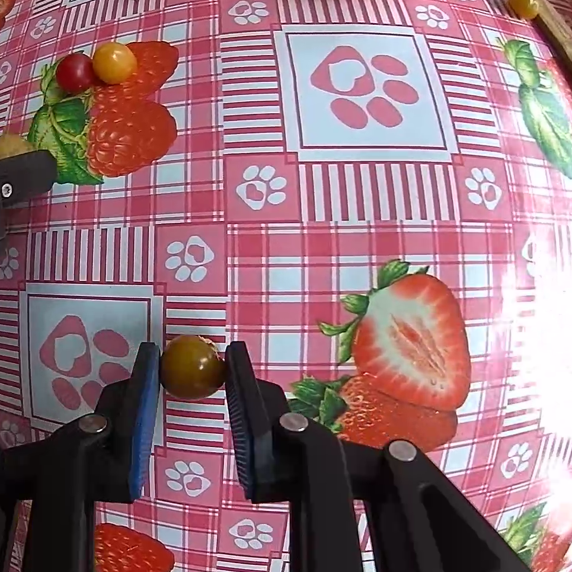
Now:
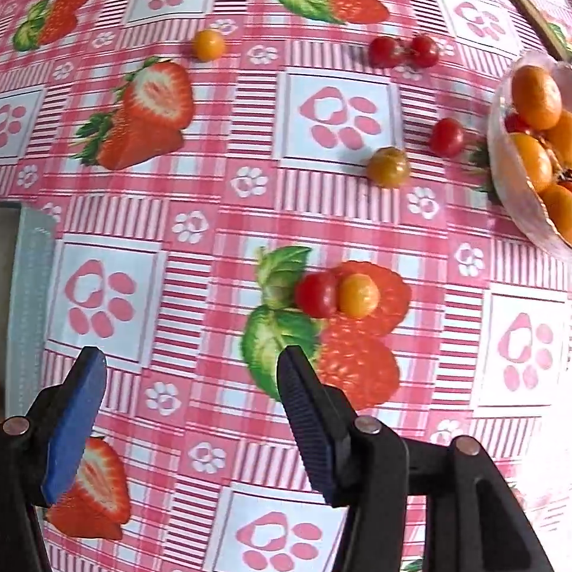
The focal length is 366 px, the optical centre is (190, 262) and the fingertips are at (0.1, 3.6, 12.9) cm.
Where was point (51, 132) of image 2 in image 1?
out of view
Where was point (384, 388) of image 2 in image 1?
[160, 142]
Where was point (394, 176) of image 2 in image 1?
out of view
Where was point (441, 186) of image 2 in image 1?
out of view
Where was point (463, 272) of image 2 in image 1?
[241, 22]
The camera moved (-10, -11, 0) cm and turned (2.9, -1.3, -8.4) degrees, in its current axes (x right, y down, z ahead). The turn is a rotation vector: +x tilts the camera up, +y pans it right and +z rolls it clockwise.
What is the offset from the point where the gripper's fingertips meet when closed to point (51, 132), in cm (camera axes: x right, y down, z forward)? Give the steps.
In image 1: out of view, so can't triangulate
Depth by eye ≈ 24.2 cm
Right of the camera ≈ -10.2 cm
Down from the camera ≈ -9.5 cm
From the fingertips = (right, down, depth) - fingertips = (-10.2, -9.5, 24.2) - (0.1, 3.6, 12.9) = (-10.3, -13.1, 11.3) cm
Between the fingers? no
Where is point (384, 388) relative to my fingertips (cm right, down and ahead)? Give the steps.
In image 1: (160, 142)
Lens distortion: too large to triangulate
Depth by eye ≈ 15.7 cm
Right of the camera ≈ 9.8 cm
Down from the camera ≈ 6.3 cm
From the fingertips = (right, down, depth) - fingertips = (9.8, 6.3, 15.7) - (0.1, 3.6, 12.9) = (9.7, 2.7, 2.8) cm
Between the fingers? no
